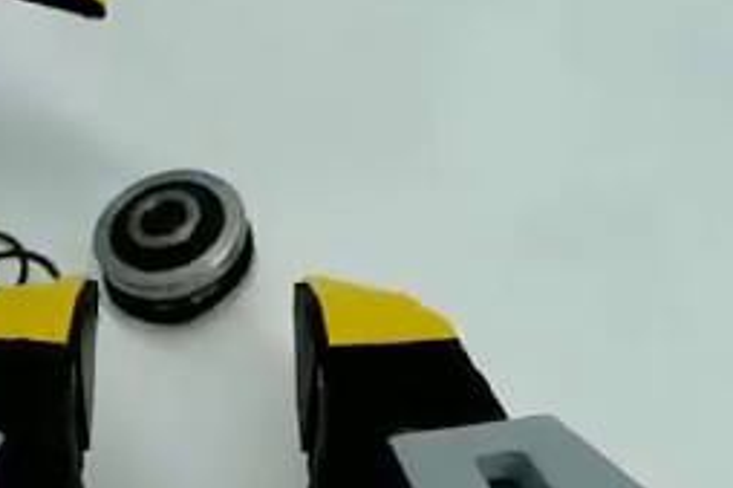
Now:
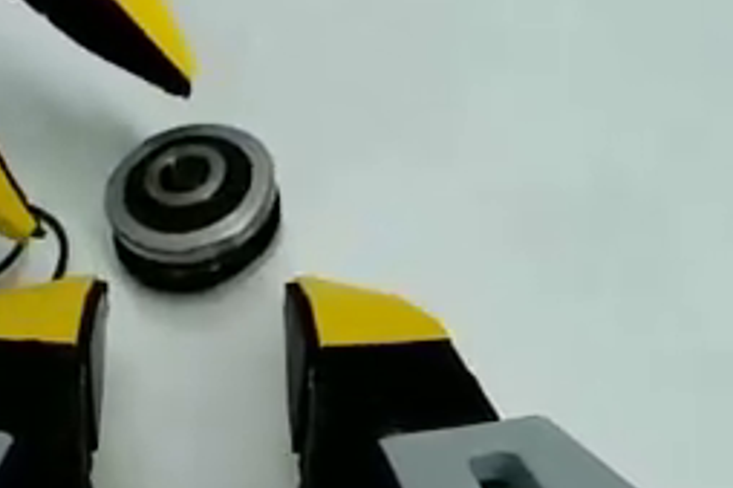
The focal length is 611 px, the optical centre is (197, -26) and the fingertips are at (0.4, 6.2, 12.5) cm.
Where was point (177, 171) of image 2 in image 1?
[157, 216]
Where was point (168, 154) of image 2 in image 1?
[149, 200]
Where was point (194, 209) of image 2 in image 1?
[173, 250]
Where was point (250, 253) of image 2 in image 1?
[226, 286]
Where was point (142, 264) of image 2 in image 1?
[128, 299]
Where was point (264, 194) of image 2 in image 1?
[236, 233]
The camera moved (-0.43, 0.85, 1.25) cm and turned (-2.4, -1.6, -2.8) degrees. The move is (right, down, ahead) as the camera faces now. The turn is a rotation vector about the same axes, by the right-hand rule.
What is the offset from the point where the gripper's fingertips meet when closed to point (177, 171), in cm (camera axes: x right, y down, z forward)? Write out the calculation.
In image 1: (157, 216)
Lens distortion: too large to triangulate
Estimated depth ≈ 14.3 cm
Right of the camera ≈ -0.5 cm
Down from the camera ≈ 4.8 cm
From the fingertips = (right, down, depth) - fingertips = (-0.5, 4.8, 14.3) - (0.4, 6.2, 12.5) = (-0.9, -1.4, 1.8) cm
Would closing now pinch that exact spot? no
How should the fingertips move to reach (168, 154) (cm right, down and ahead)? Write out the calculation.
In image 1: (149, 200)
Lens distortion: too large to triangulate
Estimated depth ≈ 14.7 cm
Right of the camera ≈ -0.7 cm
Down from the camera ≈ 4.5 cm
From the fingertips = (right, down, depth) - fingertips = (-0.7, 4.5, 14.7) - (0.4, 6.2, 12.5) = (-1.1, -1.7, 2.2) cm
Would closing now pinch that exact spot? no
